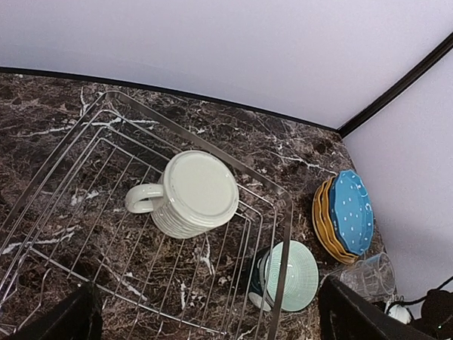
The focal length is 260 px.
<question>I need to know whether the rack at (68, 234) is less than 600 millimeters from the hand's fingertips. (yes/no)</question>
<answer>yes</answer>
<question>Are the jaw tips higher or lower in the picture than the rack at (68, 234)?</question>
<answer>The jaw tips are lower in the picture.</answer>
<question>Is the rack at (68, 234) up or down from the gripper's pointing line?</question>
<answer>Move the gripper down.</answer>
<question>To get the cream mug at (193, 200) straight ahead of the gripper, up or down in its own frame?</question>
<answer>It's down.</answer>
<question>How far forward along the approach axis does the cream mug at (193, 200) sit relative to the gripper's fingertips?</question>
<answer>About 186 millimeters along the axis.</answer>
